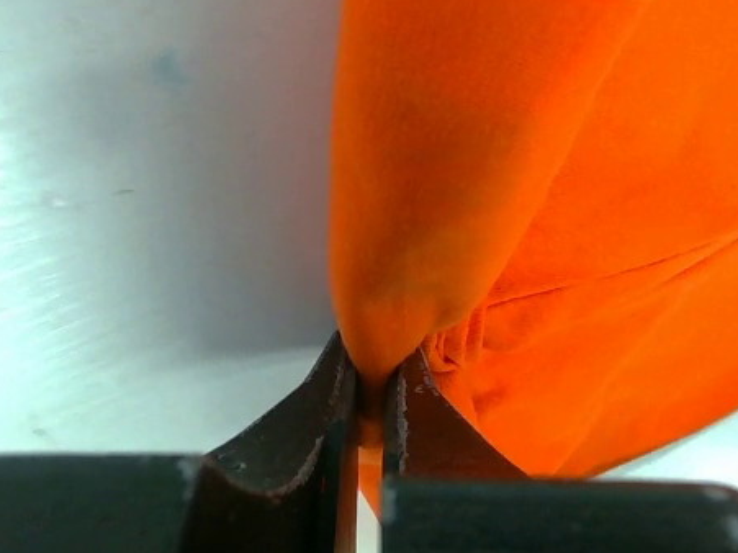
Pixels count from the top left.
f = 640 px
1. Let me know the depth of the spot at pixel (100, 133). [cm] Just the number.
10.1
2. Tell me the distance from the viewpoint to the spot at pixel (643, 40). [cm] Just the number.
11.9
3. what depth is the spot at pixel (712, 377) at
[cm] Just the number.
22.5
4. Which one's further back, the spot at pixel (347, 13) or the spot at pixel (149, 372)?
spot at pixel (149, 372)
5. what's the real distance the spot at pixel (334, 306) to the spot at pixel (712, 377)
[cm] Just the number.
16.4
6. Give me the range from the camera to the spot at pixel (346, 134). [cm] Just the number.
11.3
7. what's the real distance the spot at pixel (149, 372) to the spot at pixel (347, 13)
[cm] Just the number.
8.1
